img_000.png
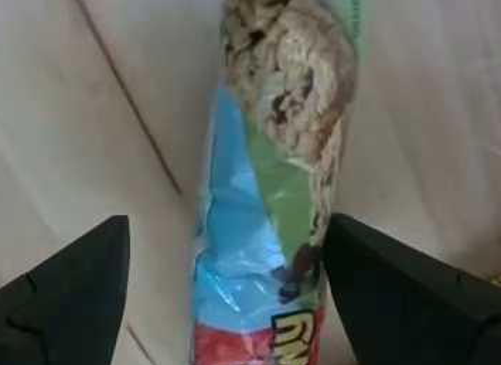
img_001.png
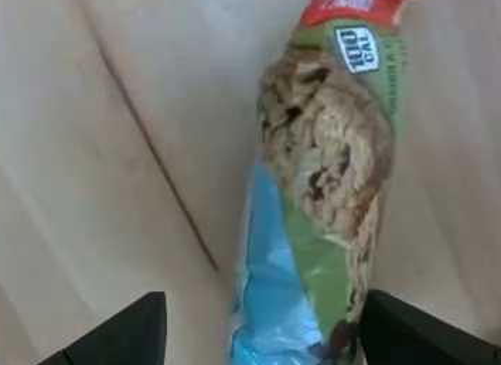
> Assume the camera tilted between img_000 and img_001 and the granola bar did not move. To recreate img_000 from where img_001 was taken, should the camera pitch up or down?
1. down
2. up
1. down
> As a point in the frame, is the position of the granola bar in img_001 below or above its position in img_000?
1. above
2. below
2. below
